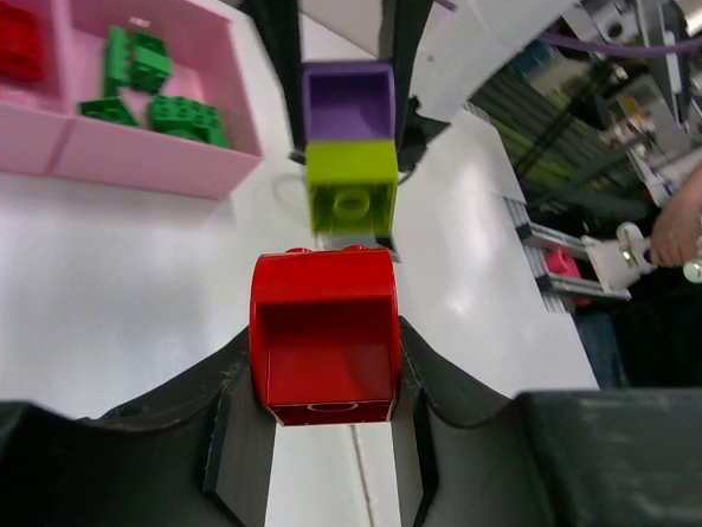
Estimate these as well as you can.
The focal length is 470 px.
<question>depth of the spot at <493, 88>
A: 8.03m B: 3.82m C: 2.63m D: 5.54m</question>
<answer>B</answer>
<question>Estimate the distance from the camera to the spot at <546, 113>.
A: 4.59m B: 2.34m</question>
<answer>A</answer>
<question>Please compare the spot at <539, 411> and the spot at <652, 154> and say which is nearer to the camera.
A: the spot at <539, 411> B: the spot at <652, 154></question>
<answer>A</answer>
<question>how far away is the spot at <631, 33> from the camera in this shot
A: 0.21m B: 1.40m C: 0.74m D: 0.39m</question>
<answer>C</answer>
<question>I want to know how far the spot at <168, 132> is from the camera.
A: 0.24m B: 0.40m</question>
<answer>B</answer>
